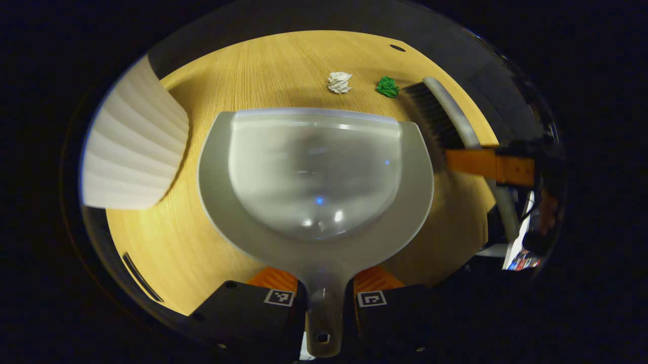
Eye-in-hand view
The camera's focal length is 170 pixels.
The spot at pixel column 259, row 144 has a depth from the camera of 5in.
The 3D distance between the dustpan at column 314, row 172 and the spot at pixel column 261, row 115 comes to 3in.
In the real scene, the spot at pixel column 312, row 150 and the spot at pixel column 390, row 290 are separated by 5in, point to point.
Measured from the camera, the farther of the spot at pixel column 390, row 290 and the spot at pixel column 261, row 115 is the spot at pixel column 261, row 115.
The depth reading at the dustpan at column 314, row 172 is 5in.
